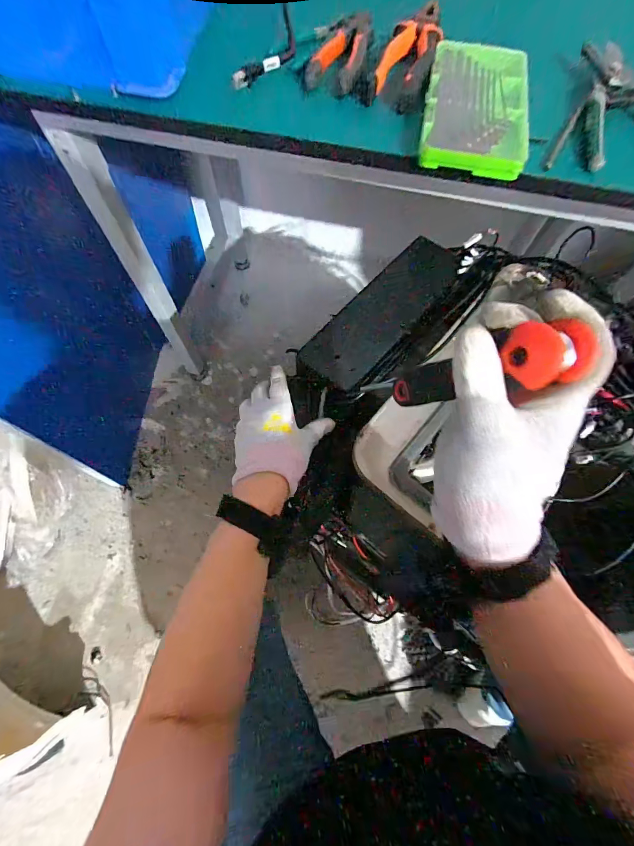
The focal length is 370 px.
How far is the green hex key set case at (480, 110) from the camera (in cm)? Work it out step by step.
Endpoints: (473, 43), (474, 176)
True size ≈ 13.4 cm
Size in pixels = √((474 − 473)² + (176 − 43)²) = 133 px
Distance = focal length × true size / size in pixels = 370 × 13.4 / 133 = 37.3 cm
